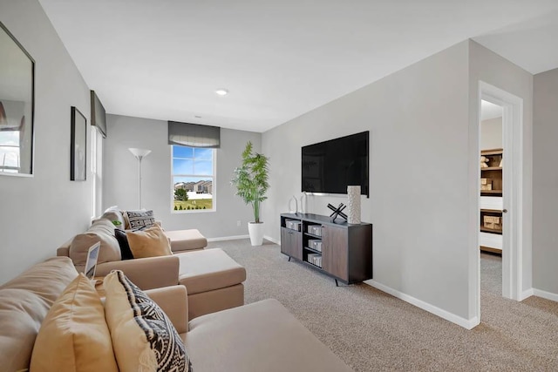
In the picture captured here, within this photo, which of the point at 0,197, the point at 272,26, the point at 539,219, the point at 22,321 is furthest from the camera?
the point at 539,219

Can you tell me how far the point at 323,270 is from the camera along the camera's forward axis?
329cm

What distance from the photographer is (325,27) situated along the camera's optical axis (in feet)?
6.62

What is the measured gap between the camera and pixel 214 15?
187 centimetres

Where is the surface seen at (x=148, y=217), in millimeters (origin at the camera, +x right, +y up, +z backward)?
(-1876, -452, -3672)

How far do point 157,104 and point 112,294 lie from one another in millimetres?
3645

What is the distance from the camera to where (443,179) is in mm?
2354

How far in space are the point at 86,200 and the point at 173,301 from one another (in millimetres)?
2649

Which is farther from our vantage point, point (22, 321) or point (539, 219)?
point (539, 219)

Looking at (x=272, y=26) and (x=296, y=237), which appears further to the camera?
(x=296, y=237)

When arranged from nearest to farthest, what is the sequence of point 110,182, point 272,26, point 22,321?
point 22,321, point 272,26, point 110,182

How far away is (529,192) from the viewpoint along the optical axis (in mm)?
2771

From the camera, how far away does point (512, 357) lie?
1.80m

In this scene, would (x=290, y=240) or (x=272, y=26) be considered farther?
(x=290, y=240)

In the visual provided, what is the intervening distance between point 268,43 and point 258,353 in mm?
2282

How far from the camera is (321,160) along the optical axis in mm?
3926

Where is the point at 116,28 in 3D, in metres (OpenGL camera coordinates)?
(-1.29, 1.25, -2.03)

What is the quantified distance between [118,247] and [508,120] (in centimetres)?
398

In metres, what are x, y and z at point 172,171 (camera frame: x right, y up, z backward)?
(-2.15, 0.30, -5.14)

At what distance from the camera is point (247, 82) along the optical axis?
3096 millimetres

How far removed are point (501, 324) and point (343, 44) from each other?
2.80 metres

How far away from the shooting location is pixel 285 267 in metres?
3.78

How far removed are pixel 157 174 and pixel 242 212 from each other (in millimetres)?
1955
